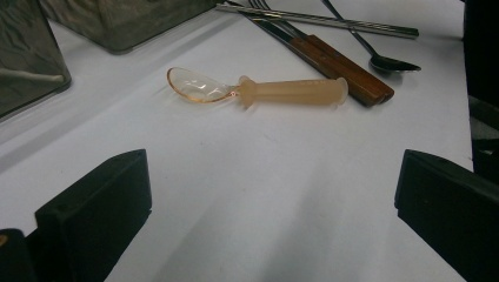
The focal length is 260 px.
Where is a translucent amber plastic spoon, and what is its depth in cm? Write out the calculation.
Location: (323, 91)
Edge pixels: (171, 85), (346, 96)
Size in the image = √((346 - 171)² + (96 - 85)²) = 175 px
Actual size ≈ 12.8 cm
Depth = focal length × actual size / size in the image = 260 × 12.8 / 175 = 19.0 cm
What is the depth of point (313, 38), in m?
0.24
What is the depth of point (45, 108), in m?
0.15
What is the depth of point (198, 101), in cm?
17.5
